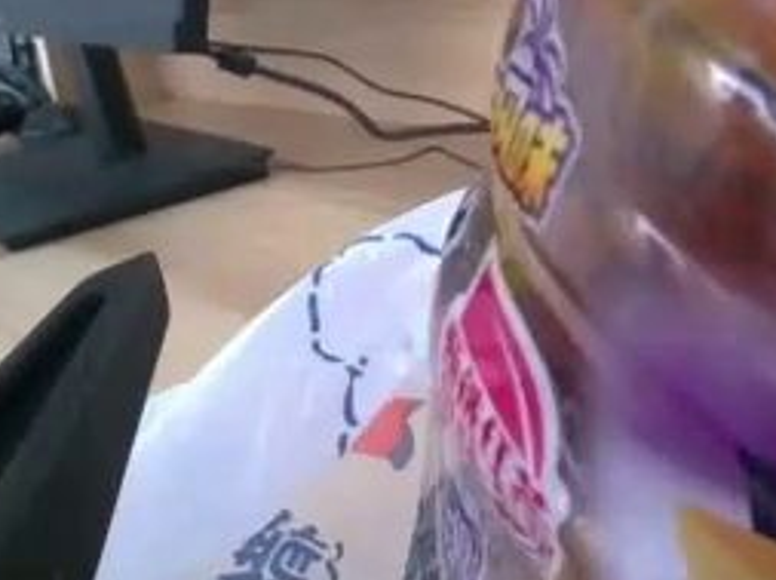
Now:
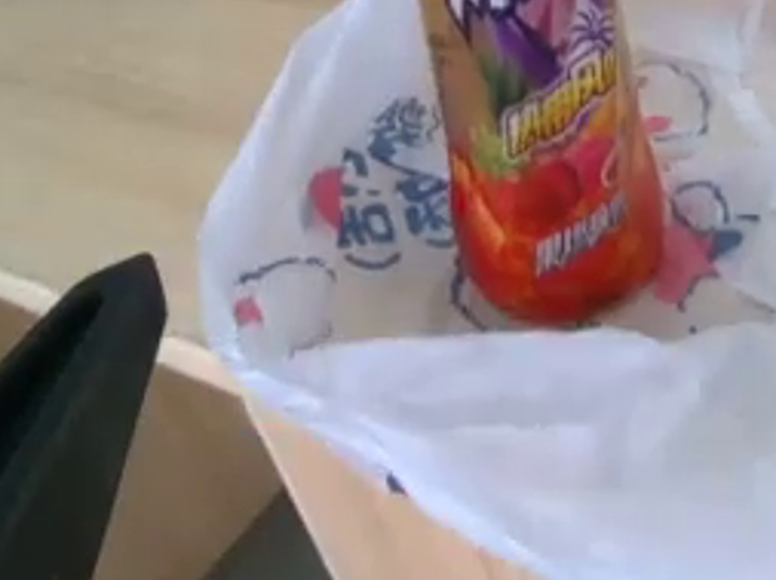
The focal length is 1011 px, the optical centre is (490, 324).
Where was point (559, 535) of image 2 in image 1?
out of view
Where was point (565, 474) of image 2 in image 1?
out of view
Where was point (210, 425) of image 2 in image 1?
out of view
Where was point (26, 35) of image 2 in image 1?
out of view
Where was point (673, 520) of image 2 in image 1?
out of view
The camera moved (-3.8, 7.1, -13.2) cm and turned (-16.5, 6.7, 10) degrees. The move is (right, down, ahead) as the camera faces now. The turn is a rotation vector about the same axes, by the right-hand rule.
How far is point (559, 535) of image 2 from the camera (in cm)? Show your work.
Same point in image 1: out of view, so can't triangulate
Depth ≈ 19.2 cm
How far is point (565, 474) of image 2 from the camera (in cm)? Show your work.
Same point in image 1: out of view, so can't triangulate
Depth ≈ 19.2 cm
